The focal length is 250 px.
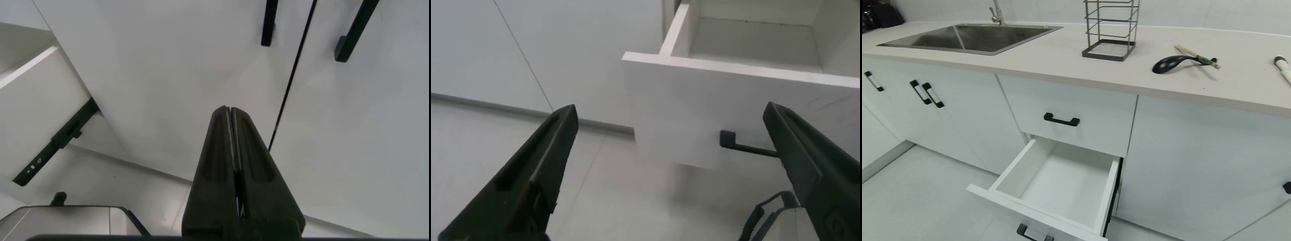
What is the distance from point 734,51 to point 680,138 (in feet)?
0.995

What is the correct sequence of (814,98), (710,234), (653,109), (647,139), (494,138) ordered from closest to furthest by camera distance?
(814,98)
(653,109)
(647,139)
(710,234)
(494,138)

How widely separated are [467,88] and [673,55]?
31.19 inches

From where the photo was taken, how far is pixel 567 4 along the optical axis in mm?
526

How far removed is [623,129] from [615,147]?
6.2cm

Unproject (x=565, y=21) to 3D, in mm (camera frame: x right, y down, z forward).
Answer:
(-173, -214, 559)

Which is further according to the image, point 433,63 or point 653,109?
point 433,63

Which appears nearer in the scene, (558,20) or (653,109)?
(653,109)

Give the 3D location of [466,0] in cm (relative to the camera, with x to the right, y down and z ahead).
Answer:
(-40.6, -27.2, 59.1)

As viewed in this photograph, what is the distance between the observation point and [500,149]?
88.5cm

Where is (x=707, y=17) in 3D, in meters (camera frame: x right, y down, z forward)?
(0.160, -0.271, 0.672)

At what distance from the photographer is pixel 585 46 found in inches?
23.42

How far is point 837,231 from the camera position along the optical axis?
7.7 centimetres

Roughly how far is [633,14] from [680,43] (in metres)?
0.131

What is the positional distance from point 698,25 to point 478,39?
56.8cm

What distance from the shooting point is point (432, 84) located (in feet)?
2.994

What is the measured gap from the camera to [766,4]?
1.997ft

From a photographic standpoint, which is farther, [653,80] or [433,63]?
[433,63]

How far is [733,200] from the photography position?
2.316 feet

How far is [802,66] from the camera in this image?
1.736 ft

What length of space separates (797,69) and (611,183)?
57.1 centimetres

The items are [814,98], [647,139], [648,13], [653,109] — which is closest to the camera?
[814,98]

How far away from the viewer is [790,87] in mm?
273
